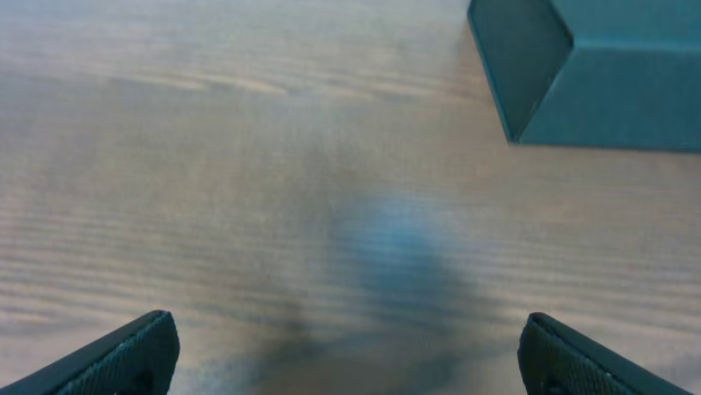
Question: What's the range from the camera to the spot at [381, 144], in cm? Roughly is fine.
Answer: around 27 centimetres

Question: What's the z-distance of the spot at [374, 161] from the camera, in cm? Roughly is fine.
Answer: around 26 centimetres

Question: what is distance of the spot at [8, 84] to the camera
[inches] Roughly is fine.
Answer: around 11 inches

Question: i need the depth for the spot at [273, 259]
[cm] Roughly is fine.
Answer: around 21 centimetres

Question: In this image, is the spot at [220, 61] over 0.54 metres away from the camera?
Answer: no

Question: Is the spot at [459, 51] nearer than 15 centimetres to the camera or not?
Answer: no

